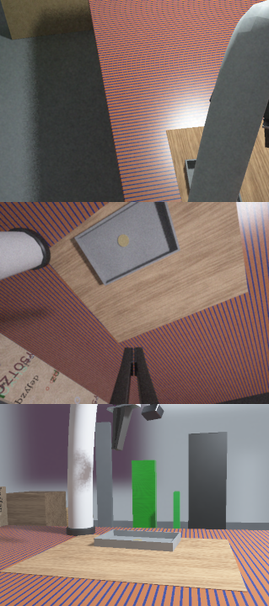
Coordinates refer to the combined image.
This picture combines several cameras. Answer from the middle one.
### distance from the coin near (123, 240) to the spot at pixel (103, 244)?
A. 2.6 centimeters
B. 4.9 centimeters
B

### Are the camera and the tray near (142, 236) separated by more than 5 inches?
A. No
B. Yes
B

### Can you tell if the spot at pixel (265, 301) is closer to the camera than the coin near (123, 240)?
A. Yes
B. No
B

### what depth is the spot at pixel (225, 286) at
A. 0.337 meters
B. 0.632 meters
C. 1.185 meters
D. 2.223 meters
A

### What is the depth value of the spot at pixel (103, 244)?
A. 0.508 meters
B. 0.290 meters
B

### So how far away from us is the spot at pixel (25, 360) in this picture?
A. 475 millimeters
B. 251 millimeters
A

